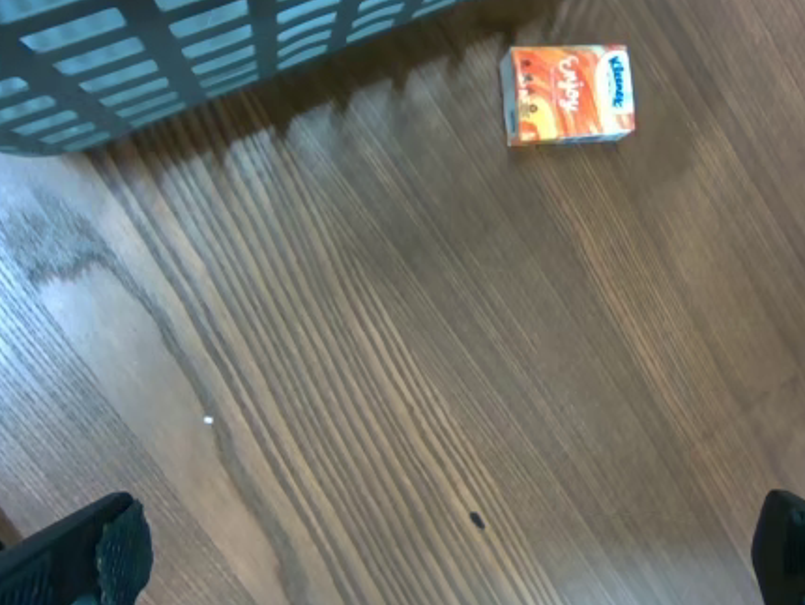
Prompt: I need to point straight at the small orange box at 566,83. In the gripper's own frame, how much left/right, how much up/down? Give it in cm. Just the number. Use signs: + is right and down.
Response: [6.5, -3.6]

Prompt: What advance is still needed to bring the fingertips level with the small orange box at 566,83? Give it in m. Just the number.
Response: 0.296

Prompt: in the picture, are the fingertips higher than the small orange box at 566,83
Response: no

